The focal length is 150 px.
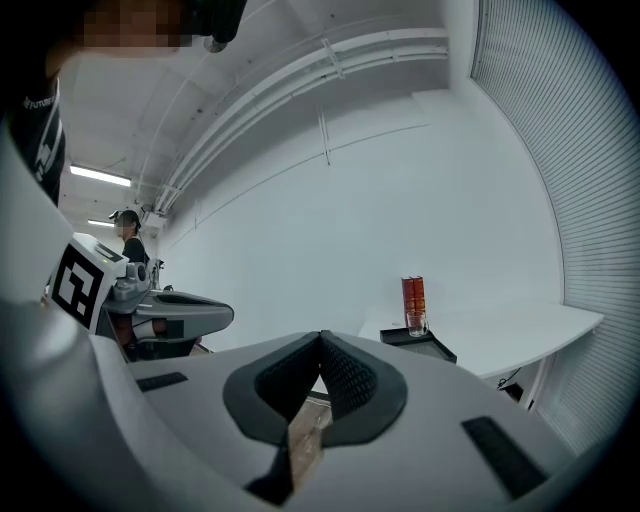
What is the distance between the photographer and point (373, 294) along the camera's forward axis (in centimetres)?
93.5

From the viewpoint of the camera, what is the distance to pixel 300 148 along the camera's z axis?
127.6 centimetres

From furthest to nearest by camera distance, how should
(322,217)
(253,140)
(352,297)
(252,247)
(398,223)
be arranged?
(253,140), (252,247), (322,217), (352,297), (398,223)

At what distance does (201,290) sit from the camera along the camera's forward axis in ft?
6.174

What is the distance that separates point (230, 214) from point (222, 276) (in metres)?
0.757

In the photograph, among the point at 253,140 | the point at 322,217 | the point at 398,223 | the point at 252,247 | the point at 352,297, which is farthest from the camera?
the point at 253,140

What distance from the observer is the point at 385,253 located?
3.027ft

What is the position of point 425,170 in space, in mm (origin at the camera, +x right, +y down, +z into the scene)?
(724, -588, 826)

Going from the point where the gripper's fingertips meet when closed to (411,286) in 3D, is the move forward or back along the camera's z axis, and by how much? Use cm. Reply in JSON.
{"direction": "forward", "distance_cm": 59.4}

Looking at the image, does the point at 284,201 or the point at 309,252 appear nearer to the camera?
the point at 309,252

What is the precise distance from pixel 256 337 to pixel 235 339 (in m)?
0.404

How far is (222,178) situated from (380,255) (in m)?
2.328

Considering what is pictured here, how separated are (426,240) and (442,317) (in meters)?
0.489

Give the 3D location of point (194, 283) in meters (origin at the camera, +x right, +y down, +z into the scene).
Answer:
(-2.009, 0.435, 2.008)

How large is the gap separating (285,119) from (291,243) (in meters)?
1.562

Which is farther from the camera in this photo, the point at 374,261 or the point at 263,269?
the point at 263,269

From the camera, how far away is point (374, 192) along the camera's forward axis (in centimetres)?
97.3

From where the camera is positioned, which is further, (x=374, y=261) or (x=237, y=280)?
(x=237, y=280)

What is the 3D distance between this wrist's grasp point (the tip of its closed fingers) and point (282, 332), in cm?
130.1

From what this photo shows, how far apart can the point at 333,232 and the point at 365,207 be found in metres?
0.286

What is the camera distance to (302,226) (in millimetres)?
1193

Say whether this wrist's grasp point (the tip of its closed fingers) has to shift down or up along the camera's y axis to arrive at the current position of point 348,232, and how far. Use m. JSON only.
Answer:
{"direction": "up", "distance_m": 0.221}

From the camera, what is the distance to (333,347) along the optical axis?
0.086 metres

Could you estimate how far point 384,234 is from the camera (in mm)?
932

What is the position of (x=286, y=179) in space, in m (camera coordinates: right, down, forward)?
(-0.309, -0.722, 1.310)

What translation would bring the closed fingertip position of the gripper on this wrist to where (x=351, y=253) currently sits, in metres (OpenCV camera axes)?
(0.225, -0.073, 0.909)

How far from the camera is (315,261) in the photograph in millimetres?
1124
